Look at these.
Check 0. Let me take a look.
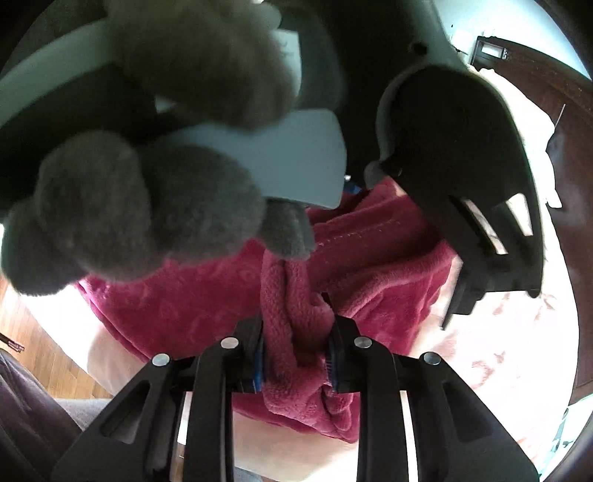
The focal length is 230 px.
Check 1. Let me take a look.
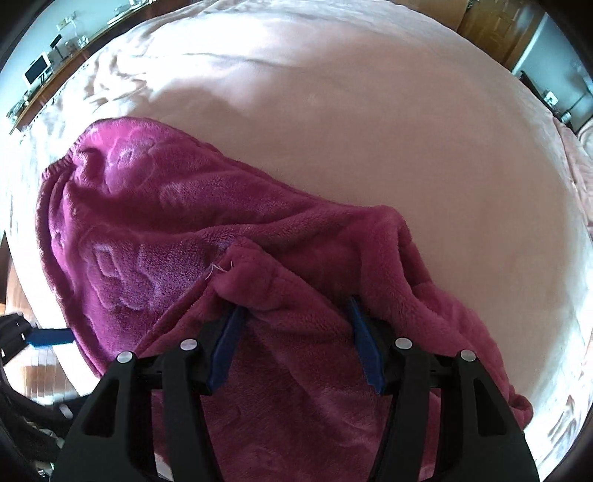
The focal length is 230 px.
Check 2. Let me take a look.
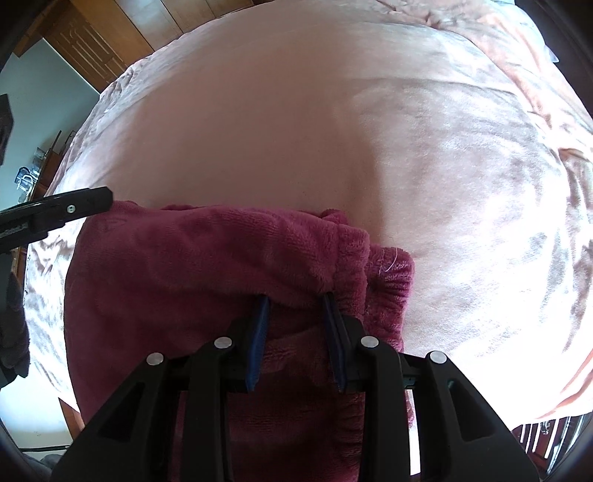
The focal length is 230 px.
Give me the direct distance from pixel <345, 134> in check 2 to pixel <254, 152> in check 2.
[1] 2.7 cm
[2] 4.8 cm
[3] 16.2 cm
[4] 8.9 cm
4
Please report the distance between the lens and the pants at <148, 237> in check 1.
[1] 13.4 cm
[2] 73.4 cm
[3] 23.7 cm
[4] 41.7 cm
1
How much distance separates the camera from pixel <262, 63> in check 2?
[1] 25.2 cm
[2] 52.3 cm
1
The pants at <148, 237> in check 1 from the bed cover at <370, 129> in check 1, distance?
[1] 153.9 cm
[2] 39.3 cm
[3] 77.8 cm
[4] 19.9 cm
4
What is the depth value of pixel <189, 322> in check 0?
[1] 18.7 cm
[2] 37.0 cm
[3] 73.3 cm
1
